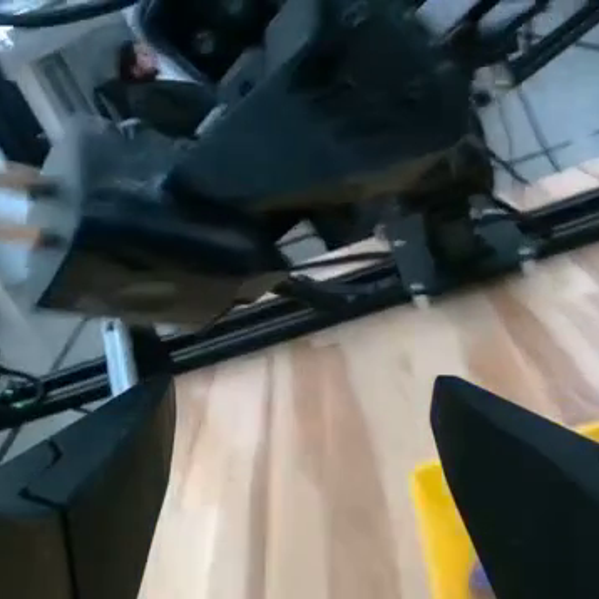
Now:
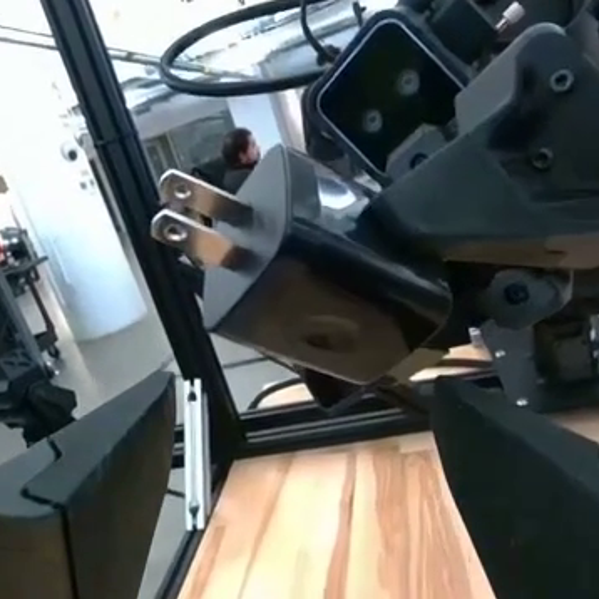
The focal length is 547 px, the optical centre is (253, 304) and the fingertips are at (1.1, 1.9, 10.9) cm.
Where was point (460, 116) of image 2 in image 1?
[270, 50]
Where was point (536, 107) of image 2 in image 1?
[337, 39]
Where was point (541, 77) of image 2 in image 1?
[338, 11]
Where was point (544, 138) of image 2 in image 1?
[346, 70]
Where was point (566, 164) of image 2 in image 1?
[364, 98]
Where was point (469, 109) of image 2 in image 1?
[277, 43]
